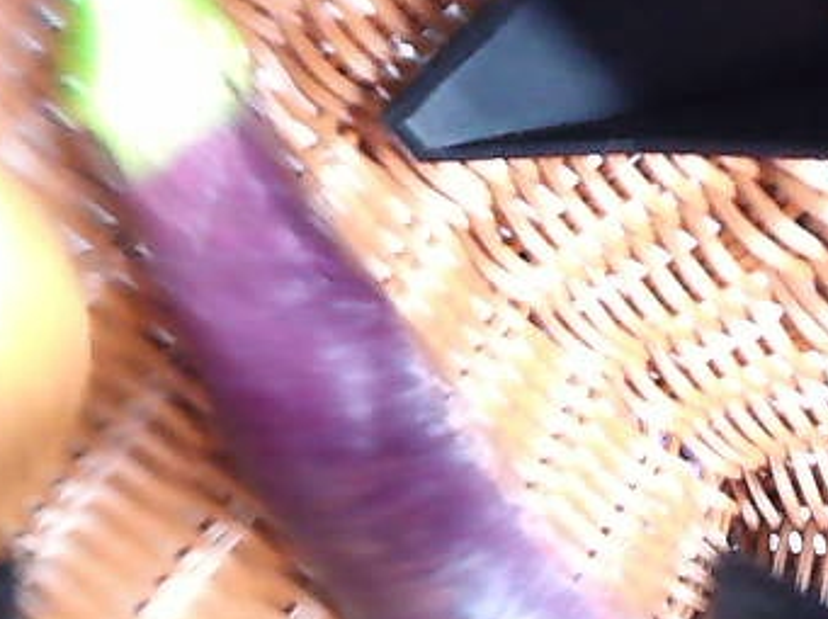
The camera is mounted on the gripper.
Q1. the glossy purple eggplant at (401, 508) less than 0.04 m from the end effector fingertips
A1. no

